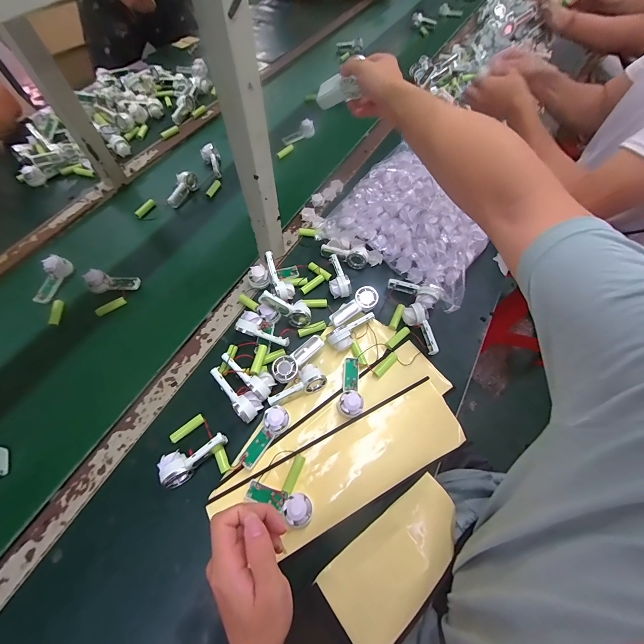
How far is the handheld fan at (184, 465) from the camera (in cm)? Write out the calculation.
Opposite edges: (158, 471), (228, 441)
True size ≈ 10.7 cm
Size in the image = √((228 − 158)² + (471 − 441)²) = 76 px
Focal length ≈ 300 px
Distance = focal length × true size / size in the image = 300 × 10.7 / 76 = 42.2 cm
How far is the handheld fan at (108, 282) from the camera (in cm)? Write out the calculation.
Opposite edges: (82, 275), (140, 286)
True size ≈ 11.0 cm
Size in the image = √((140 − 82)² + (286 − 275)²) = 59 px
Distance = focal length × true size / size in the image = 300 × 11.0 / 59 = 55.9 cm
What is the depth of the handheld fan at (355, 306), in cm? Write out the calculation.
Opposite edges: (335, 327), (375, 289)
True size ≈ 9.9 cm
Size in the image = √((375 − 335)² + (327 − 289)²) = 55 px
Distance = focal length × true size / size in the image = 300 × 9.9 / 55 = 54.0 cm
